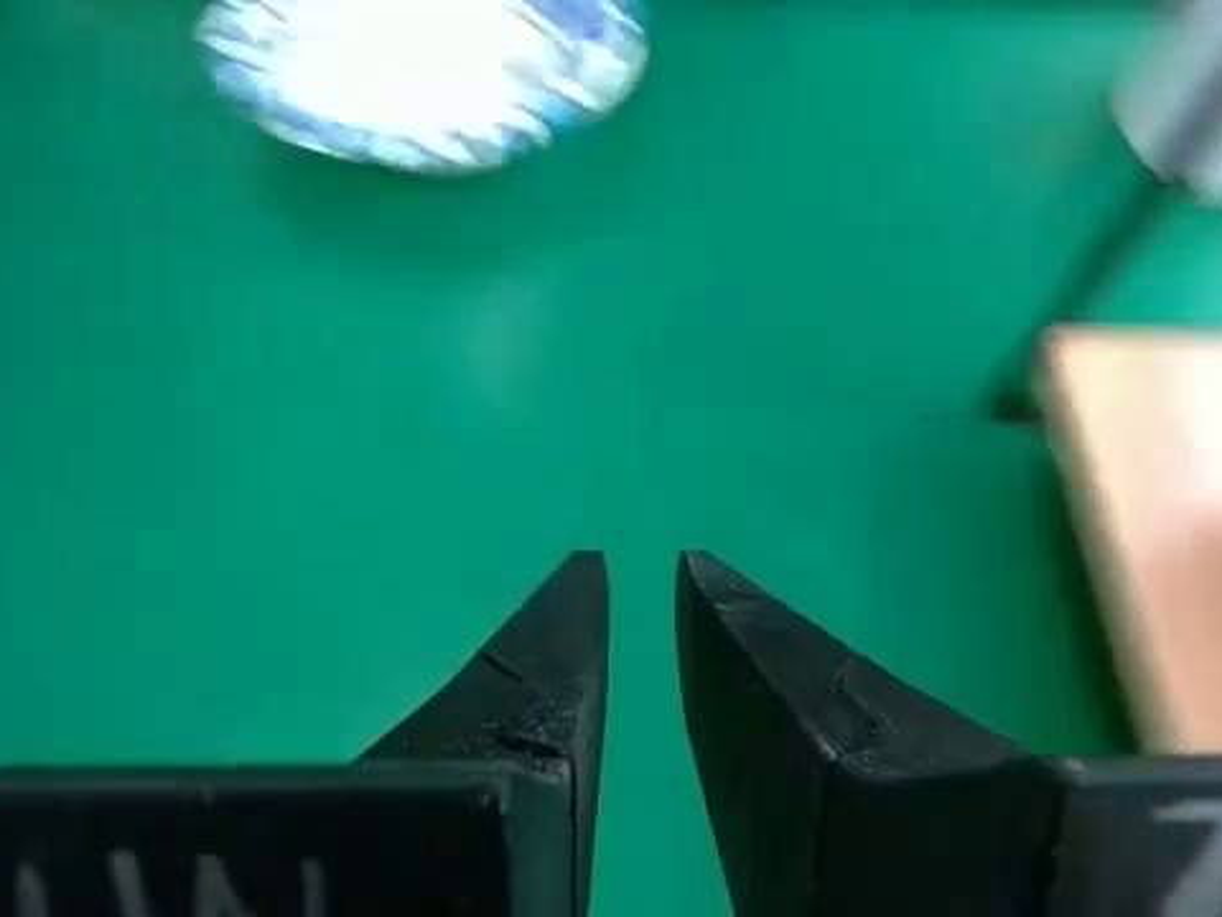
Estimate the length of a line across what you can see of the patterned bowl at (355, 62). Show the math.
True span ≈ 18.0 cm
Edges: (220, 86), (630, 86)
Span in the image = 630 - 220 = 410 px
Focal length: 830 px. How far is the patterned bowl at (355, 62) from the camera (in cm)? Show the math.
Depth = focal length · true span / span in the image = 830 · 18.0 / 410 = 36.4 cm
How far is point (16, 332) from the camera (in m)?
0.326
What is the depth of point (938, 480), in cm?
29.0
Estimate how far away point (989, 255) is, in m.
0.340
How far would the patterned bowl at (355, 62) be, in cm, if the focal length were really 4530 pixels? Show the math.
Depth = focal length · true span / span in the image = 4530 · 18.0 / 410 = 198.9 cm
